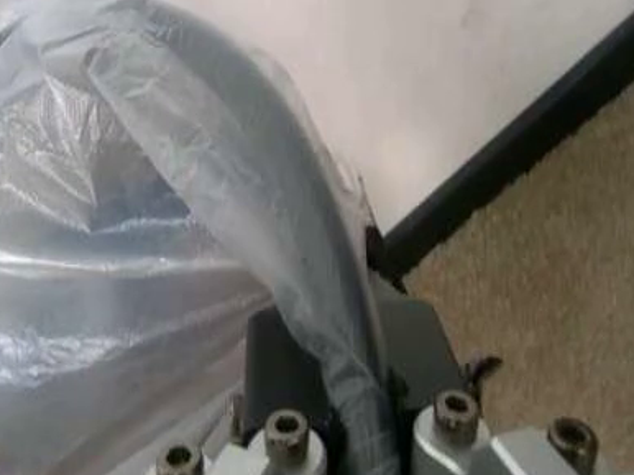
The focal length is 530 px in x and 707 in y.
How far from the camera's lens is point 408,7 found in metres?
0.379

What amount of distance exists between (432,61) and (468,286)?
163 mm

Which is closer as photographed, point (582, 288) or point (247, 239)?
point (247, 239)

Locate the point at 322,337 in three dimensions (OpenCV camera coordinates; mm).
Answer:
(1, 15, 102)

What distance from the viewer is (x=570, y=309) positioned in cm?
44.2

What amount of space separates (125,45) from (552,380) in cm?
40.2

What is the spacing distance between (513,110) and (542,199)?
66 mm

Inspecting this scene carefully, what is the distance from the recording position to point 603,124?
0.482 meters

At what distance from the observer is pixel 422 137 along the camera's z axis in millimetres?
446

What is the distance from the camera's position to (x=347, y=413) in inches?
3.78

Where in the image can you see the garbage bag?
(79, 221)

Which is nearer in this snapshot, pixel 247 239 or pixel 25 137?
pixel 247 239

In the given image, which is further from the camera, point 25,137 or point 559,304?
point 559,304

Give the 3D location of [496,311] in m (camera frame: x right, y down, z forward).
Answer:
(0.153, 0.049, 0.472)

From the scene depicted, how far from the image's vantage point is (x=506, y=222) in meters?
0.494

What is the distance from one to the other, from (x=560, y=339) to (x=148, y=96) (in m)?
0.404

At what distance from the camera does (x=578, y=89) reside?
18.40 inches

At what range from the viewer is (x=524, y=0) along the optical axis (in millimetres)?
409
